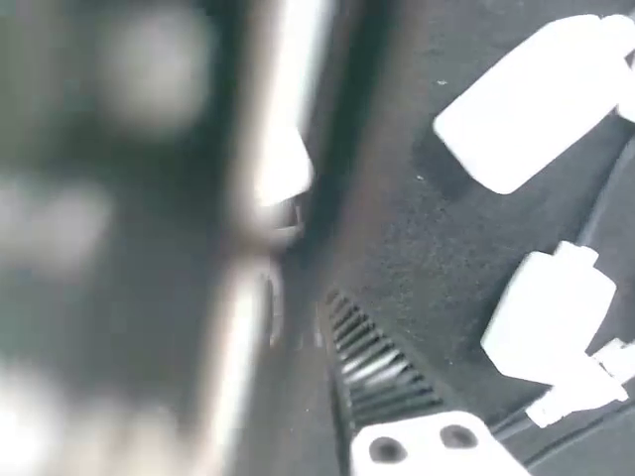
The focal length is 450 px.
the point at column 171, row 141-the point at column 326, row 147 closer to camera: the point at column 171, row 141
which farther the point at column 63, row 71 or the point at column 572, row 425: the point at column 572, row 425
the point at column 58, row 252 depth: 148 mm
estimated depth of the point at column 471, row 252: 177 mm
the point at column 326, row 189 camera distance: 164 mm
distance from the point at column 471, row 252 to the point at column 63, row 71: 150 mm
